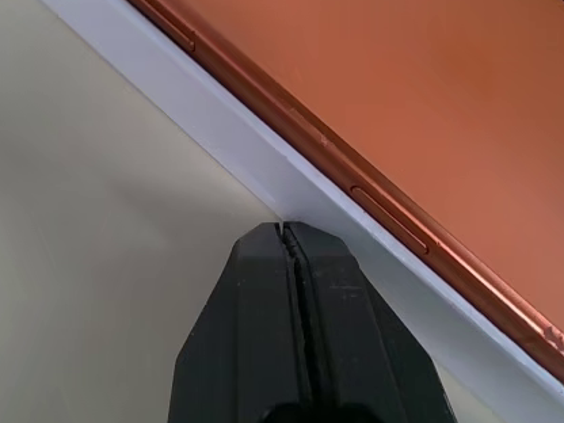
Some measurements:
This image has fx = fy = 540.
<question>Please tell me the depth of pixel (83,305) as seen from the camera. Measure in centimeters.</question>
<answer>9.0</answer>
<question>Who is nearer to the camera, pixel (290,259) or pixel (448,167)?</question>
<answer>pixel (290,259)</answer>
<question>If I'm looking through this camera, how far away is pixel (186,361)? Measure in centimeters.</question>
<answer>6.1</answer>
